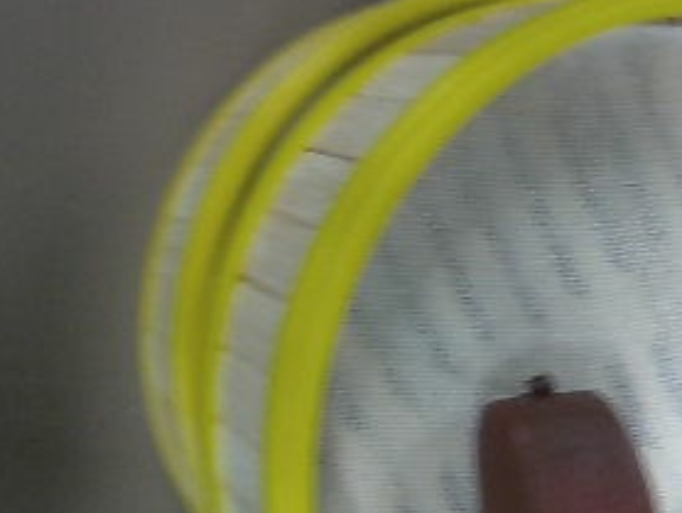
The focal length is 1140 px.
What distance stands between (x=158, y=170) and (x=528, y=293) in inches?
5.01

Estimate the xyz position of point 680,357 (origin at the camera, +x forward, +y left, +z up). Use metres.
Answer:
(0.321, -0.095, -0.028)

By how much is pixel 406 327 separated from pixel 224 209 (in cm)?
5.8

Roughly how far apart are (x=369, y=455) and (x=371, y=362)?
0.025 meters

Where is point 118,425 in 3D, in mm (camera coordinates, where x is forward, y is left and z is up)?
(363, 71, -54)

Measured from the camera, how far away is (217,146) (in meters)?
0.341

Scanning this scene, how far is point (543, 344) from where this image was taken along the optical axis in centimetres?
30.8

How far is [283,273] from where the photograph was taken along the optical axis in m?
0.262

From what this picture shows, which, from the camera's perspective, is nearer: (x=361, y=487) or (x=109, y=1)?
(x=361, y=487)

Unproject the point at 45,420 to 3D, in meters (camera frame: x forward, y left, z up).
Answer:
(0.356, 0.093, -0.052)

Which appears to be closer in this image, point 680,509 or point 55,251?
point 680,509

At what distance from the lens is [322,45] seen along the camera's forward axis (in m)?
0.327

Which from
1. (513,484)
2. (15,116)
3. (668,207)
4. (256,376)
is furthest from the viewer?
(15,116)

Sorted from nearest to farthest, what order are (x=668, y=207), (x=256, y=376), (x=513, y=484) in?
(x=256, y=376) → (x=513, y=484) → (x=668, y=207)

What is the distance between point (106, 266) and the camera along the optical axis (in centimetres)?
35.8

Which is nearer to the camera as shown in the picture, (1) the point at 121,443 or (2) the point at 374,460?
(2) the point at 374,460

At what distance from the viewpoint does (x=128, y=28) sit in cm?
35.3

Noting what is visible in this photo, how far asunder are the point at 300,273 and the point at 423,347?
59 millimetres

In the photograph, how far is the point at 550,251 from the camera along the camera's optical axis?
0.999 feet

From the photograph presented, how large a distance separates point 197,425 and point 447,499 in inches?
2.73

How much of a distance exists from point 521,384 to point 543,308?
2.1 centimetres

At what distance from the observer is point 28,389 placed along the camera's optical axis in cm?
35.4

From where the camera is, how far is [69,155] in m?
0.351
